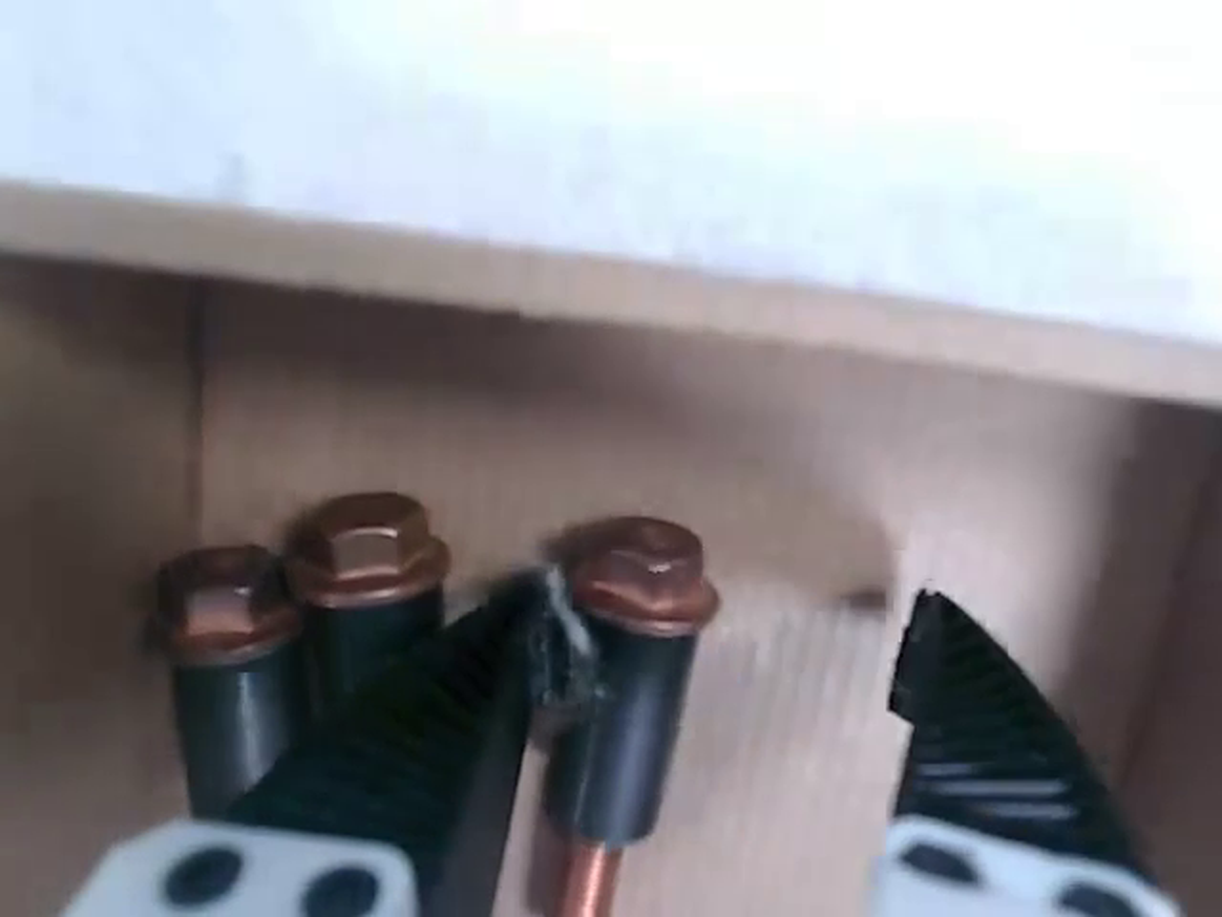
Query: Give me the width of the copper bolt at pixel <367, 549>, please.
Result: 20 mm.
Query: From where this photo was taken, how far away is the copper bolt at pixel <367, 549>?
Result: 117 mm.
